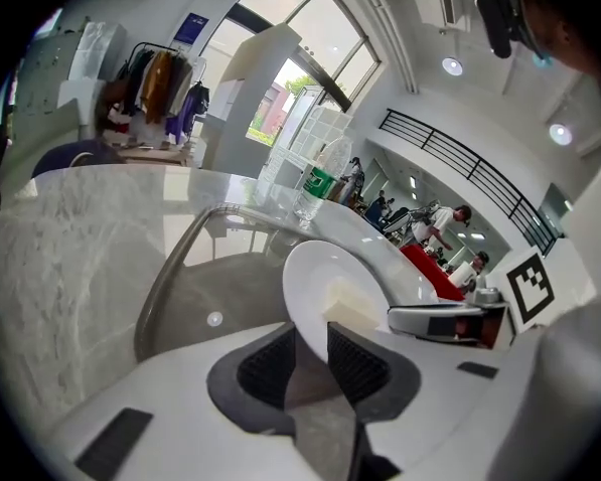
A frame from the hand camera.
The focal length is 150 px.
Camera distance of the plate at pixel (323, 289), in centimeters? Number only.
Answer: 13.9
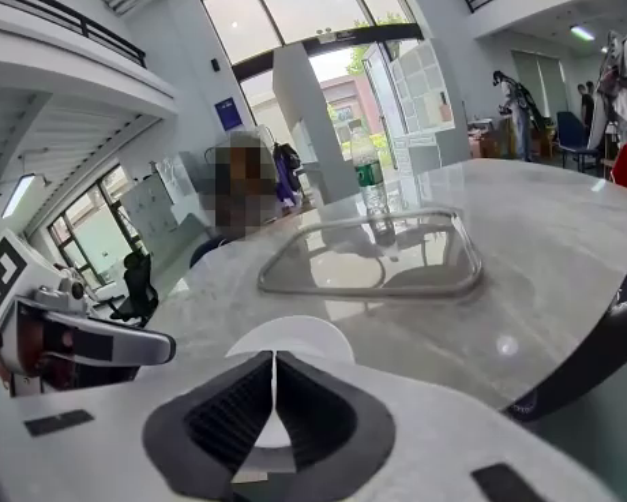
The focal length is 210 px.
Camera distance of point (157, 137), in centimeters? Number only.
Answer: 241.4
